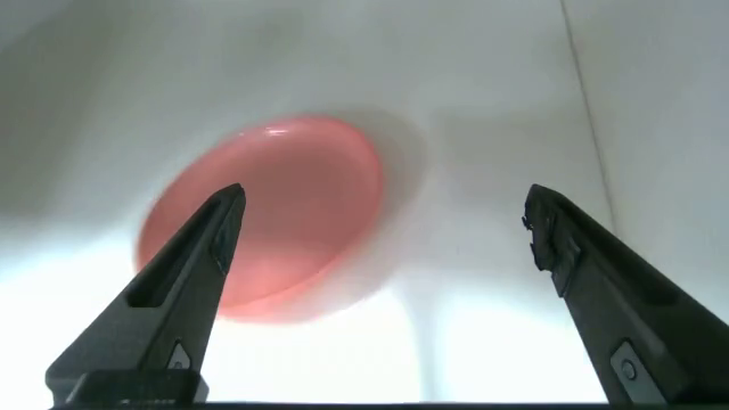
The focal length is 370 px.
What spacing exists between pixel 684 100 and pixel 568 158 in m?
0.063

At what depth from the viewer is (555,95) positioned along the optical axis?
274 mm

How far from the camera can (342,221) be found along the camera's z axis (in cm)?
23.9

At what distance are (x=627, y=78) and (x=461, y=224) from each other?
0.471 feet

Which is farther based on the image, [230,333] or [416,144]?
[416,144]

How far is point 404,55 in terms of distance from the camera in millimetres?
338

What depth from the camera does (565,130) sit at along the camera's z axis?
0.251m

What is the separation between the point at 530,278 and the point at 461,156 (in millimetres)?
95

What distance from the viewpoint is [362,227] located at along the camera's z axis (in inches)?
9.14

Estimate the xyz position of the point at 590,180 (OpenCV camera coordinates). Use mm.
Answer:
(139, -16, 224)

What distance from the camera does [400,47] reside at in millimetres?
347

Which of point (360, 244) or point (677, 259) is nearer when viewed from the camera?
point (677, 259)

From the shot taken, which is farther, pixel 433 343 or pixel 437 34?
pixel 437 34

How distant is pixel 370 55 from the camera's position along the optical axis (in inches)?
13.64

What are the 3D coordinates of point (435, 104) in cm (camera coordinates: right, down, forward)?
(5.8, -8.0, 29.1)

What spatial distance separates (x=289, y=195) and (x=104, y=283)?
0.134 metres

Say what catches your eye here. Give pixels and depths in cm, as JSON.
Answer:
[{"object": "red plate", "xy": [273, 211], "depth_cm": 25.7}]

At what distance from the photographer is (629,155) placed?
214mm
